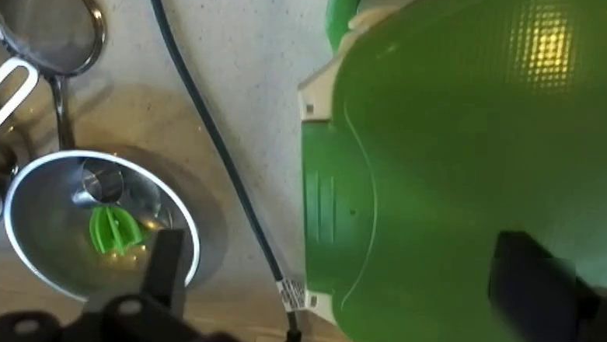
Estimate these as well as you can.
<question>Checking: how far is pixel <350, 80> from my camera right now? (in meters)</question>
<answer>Approximately 0.258m.</answer>
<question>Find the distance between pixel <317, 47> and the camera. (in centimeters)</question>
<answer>Approximately 50.0cm.</answer>
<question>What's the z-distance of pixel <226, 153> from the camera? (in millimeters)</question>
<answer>Approximately 554mm.</answer>
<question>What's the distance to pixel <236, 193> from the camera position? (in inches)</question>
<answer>Approximately 23.0in.</answer>
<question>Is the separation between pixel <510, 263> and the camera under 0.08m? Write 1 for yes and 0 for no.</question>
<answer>0</answer>
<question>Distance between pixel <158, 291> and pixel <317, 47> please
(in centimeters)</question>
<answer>Approximately 40.3cm.</answer>
